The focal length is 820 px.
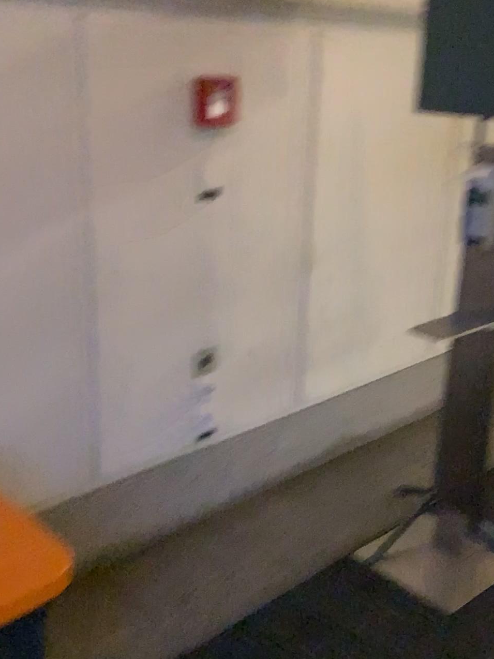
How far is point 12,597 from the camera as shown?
1425 millimetres

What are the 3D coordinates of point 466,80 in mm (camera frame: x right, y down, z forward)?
(643, -729, 2402)

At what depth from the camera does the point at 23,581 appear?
1.47 m

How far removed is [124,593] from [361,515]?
0.92m

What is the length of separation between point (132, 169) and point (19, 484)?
0.94m

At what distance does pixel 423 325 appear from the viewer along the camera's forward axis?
3735 millimetres

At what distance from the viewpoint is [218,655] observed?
2267mm

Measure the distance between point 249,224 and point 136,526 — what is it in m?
1.06

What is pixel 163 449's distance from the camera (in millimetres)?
2724

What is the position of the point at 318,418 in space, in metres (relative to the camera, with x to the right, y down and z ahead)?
(0.29, 0.35, 3.27)

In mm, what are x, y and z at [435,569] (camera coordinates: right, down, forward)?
(615, 786, 2674)

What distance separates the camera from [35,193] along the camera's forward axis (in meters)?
2.15

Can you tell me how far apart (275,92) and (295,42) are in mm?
181

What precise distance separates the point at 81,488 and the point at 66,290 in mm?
632

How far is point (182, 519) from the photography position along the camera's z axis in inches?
113

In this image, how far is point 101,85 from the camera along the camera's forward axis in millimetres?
2217

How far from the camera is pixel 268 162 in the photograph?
2.74m

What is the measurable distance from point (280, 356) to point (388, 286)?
0.69m
